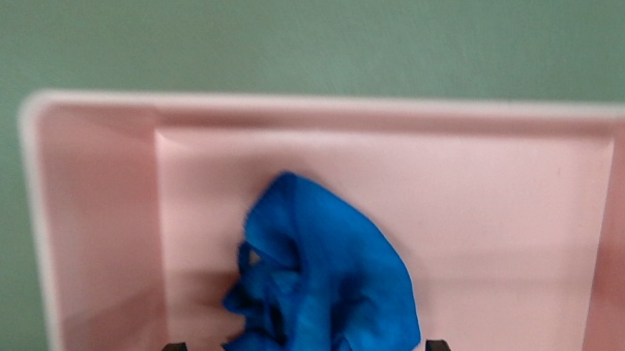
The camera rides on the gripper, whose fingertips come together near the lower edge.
[request] Please estimate how far the cloth @ column 323, row 294 lies ahead of the gripper tips along its pointing axis. Report lengths in cm.
[reply] 7 cm
[request] According to the camera on the gripper, do we move up or down to point at the pink bin @ column 518, row 210?
[reply] up
[request] How far back from the lens is the pink bin @ column 518, row 210? Report lengths in cm.
[reply] 27 cm
[request] Check whether the pink bin @ column 518, row 210 lies right of the TCP.
[reply] yes
